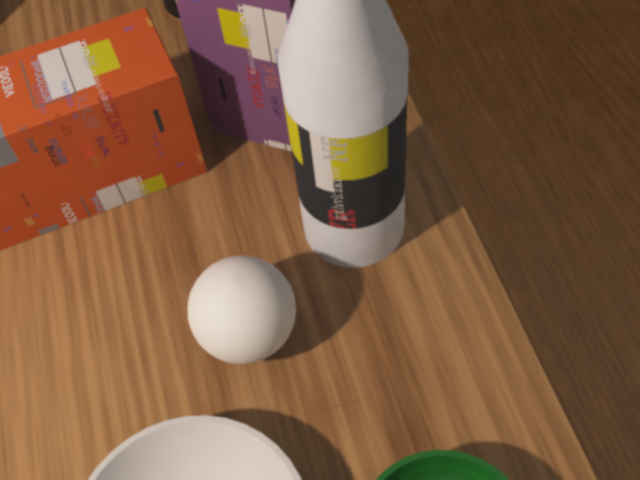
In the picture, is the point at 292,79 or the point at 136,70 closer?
the point at 292,79

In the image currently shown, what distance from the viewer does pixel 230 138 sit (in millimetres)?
536

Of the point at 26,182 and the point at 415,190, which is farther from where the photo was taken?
the point at 415,190

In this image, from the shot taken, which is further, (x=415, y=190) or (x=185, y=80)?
(x=185, y=80)

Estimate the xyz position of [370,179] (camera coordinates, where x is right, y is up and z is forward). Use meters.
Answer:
(0.025, 0.030, 0.409)

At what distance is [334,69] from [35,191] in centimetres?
21.4

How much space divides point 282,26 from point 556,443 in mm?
257

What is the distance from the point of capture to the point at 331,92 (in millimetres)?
357

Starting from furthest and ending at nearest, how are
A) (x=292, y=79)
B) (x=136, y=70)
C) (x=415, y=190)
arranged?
(x=415, y=190)
(x=136, y=70)
(x=292, y=79)

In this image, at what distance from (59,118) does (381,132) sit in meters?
0.177

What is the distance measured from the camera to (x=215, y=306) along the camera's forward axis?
1.335ft

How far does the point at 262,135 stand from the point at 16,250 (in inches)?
6.56

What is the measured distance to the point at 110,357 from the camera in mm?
455

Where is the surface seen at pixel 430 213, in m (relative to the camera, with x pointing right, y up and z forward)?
(0.066, 0.016, 0.492)

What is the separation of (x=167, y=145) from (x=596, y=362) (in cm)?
108.8

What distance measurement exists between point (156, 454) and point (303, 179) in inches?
6.17

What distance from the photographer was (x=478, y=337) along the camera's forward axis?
1.462 feet

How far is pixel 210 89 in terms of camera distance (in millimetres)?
503

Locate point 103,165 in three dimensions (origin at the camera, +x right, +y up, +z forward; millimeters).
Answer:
(-126, 43, 479)

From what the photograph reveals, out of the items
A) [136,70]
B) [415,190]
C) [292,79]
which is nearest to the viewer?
[292,79]

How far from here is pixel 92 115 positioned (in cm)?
44.6

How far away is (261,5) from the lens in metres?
0.428

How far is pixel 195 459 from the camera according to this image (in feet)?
1.346
